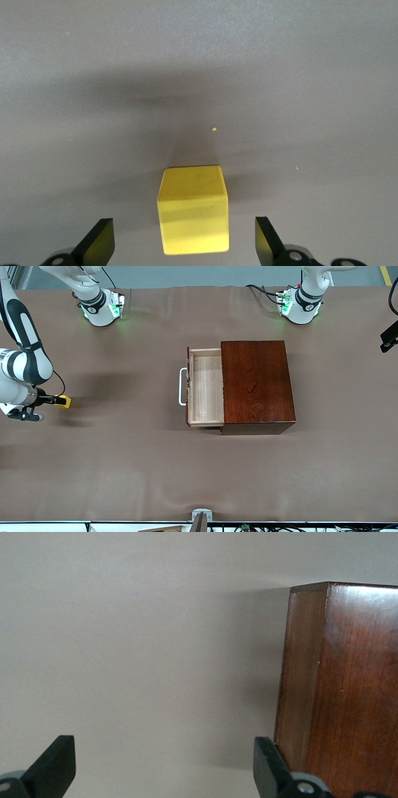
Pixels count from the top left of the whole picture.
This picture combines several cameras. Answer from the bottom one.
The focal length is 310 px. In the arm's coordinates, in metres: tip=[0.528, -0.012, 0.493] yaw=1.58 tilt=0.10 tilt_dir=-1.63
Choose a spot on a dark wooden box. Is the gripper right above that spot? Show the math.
Dark wooden box: at (358, 689)
Spot straight below the gripper: (202, 646)
Offset right in the image ≈ 0.230 m
Offset up in the image ≈ -0.037 m
Image right, in the arm's axes = (cos(yaw), sin(yaw)) = (cos(1.58), sin(1.58)) = (-0.009, 1.000)
Image up, in the arm's axes = (-sin(yaw), cos(yaw)) = (-1.000, -0.009)
Move = offset right × image right + offset up × image up = 0.230 × (-0.009, 1.000) + (-0.037) × (-1.000, -0.009) = (0.035, 0.230) m
New position = tip + move = (0.528, -0.012) + (0.035, 0.230) = (0.563, 0.218) m
Distance to move = √(0.035² + 0.230²) = 0.233 m
Lined up (within 0.02 m)? 0.233 ≥ 0.02, so no
